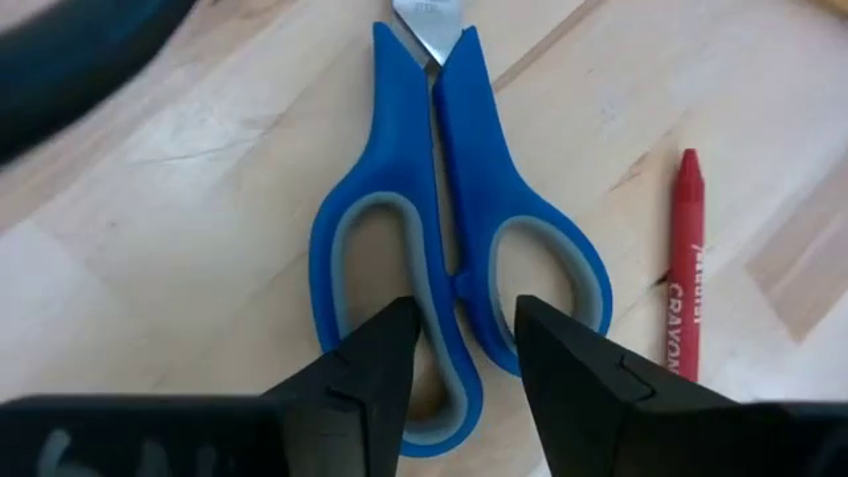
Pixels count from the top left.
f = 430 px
In a horizontally flipped copy of this photo, which side of the handle seen at 457,284 would the red crayon seen at 685,266 be on: left or right?
1. right
2. left
2. left
To swap the places of the red crayon seen at 685,266 and the blue-handled scissors seen at 485,186, which way in the image must the red crayon seen at 685,266 move, right or left?
1. left
2. right
1. left
If the photo is revealed on screen with an upward wipe, which of the red crayon seen at 685,266 or the blue-handled scissors seen at 485,186 shows up first?
1. the red crayon
2. the blue-handled scissors
1. the red crayon
